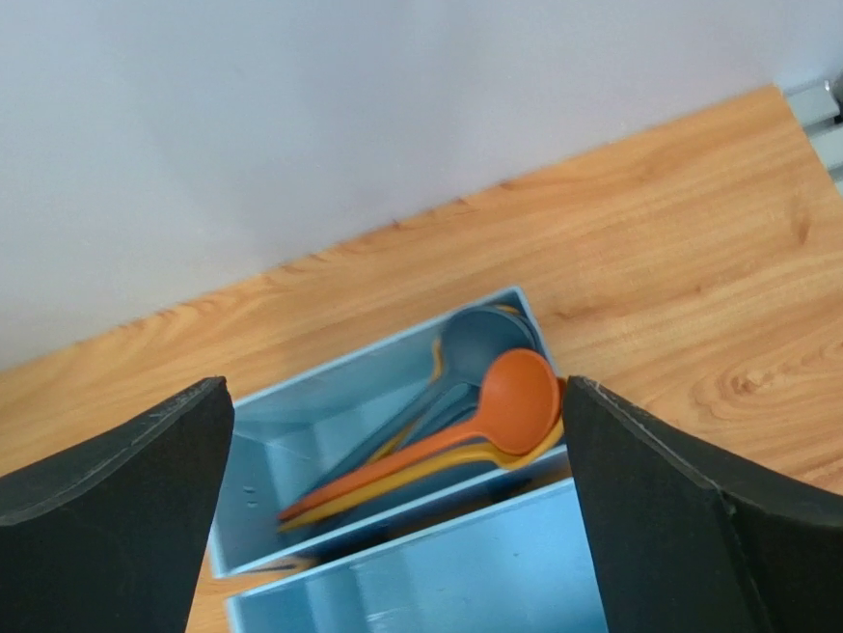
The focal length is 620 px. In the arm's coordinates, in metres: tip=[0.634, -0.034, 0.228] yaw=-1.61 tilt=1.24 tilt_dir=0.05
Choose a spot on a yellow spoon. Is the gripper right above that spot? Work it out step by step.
Yellow spoon: pixel (475, 453)
Where the gripper would land: (472, 462)
Error right in the image ~ 0.002 m
Error up in the image ~ 0.004 m
Image right, in the arm's axes = (cos(yaw), sin(yaw)) = (cos(-1.61), sin(-1.61)) = (-0.039, -0.999)
Image up, in the arm's axes = (-sin(yaw), cos(yaw)) = (0.999, -0.039)
Move = error right * image right + error up * image up = 0.002 * (-0.039, -0.999) + 0.004 * (0.999, -0.039) = (0.004, -0.002) m
New position = tip + move = (0.634, -0.034) + (0.004, -0.002) = (0.638, -0.036) m
Length of the move = sqrt(0.004**2 + (-0.002)**2) = 0.004 m
Lined up (within 0.02 m)? 0.004 < 0.02, so yes
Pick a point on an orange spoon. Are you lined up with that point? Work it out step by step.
Orange spoon: pixel (518, 399)
Where the gripper would land: (472, 462)
Error right in the image ~ 0.021 m
Error up in the image ~ 0.023 m
Image right, in the arm's axes = (cos(yaw), sin(yaw)) = (cos(-1.61), sin(-1.61)) = (-0.039, -0.999)
Image up, in the arm's axes = (-sin(yaw), cos(yaw)) = (0.999, -0.039)
Move = error right * image right + error up * image up = 0.021 * (-0.039, -0.999) + 0.023 * (0.999, -0.039) = (0.022, -0.022) m
New position = tip + move = (0.634, -0.034) + (0.022, -0.022) = (0.656, -0.056) m
Length of the move = sqrt(0.022**2 + (-0.022)**2) = 0.031 m
Lined up (within 0.02 m)? 0.031 >= 0.02, so no
